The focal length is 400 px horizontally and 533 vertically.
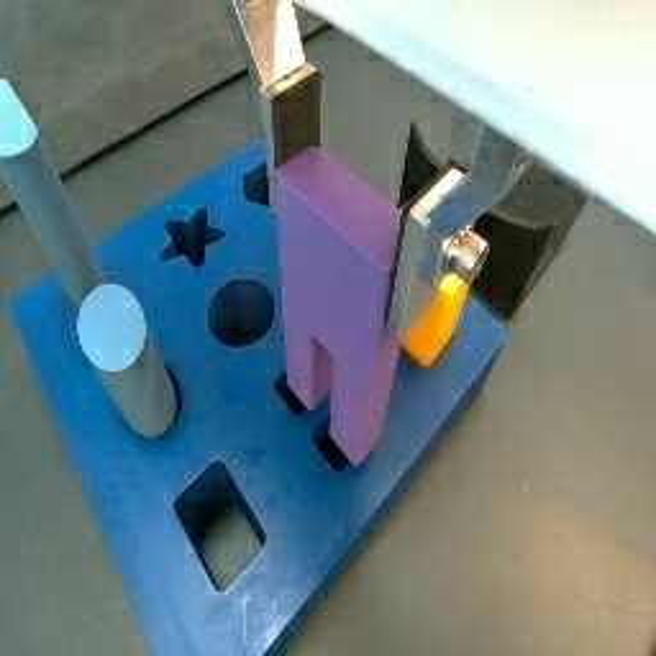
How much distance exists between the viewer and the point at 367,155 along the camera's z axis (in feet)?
1.359

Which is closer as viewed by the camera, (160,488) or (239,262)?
(160,488)

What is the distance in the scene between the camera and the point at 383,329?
143mm

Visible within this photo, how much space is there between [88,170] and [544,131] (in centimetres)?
43.9

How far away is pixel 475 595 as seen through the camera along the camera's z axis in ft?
0.744

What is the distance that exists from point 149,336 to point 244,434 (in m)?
0.062

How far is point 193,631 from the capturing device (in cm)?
17.4

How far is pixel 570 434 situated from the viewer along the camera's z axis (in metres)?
0.274

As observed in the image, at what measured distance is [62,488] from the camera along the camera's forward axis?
0.830 ft

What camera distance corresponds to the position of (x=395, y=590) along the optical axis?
228 mm

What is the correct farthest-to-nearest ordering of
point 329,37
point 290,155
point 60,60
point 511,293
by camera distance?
point 329,37, point 60,60, point 511,293, point 290,155

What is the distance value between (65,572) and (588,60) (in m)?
0.288

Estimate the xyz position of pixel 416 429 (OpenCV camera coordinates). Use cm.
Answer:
(5.3, 4.1, 22.1)

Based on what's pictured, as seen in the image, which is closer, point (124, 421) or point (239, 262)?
point (124, 421)

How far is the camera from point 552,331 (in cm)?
31.3

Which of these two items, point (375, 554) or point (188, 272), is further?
point (188, 272)

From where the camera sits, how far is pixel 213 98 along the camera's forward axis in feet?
1.511

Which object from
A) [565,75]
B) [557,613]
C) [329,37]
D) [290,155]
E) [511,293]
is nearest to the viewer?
[565,75]

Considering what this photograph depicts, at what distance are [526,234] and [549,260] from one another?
0.276 ft

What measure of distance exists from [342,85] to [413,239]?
41.7cm

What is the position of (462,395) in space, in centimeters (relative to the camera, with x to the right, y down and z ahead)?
(8.2, 2.8, 23.2)

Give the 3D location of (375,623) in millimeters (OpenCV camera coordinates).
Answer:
(30, 121, 220)

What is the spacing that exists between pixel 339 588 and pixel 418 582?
4.6cm
